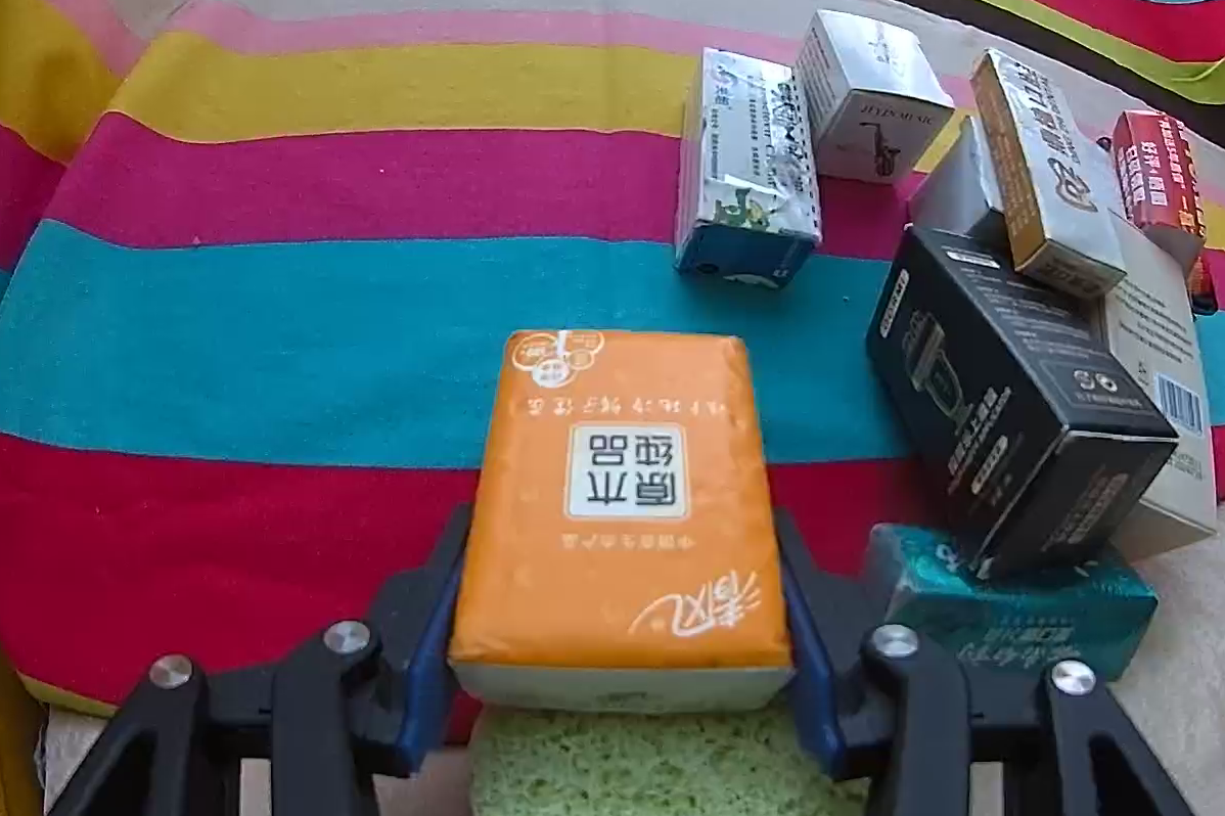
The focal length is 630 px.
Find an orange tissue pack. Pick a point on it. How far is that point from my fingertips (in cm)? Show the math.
Where the fingertips would meet: pixel (621, 520), depth ≈ 13.1 cm
Orange tissue pack: pixel (615, 495), depth ≈ 10.0 cm
Ahead = object depth − fingertip depth = 10.0 − 13.1 = -3.1 cm
Right of the fingertips ≈ -0.1 cm
Down from the fingertips ≈ -1.2 cm
Distance = √(ahead² + right² + down²) = √((-3.1)² + (-0.1)² + (-1.2)²) = 3.3 cm
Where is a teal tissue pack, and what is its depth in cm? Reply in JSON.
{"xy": [1012, 604], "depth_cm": 10.4}
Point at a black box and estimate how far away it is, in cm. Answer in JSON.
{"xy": [1012, 414], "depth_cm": 10.2}
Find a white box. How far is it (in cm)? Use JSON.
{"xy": [870, 97], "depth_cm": 16.3}
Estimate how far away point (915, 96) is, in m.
0.163
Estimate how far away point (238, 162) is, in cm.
16.7
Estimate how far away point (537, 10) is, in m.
0.216
